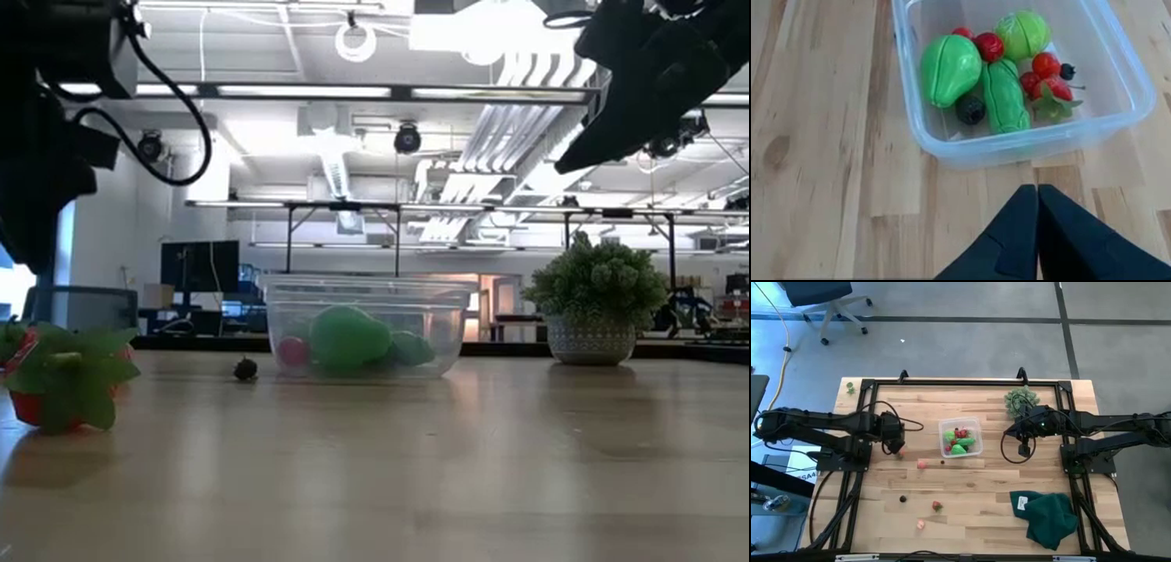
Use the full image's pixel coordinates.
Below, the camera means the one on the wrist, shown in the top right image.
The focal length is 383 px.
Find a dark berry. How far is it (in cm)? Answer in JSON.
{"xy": [971, 108], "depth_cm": 31.4}
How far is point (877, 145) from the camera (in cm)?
30.6
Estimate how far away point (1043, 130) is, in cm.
25.5
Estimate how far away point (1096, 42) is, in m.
0.32
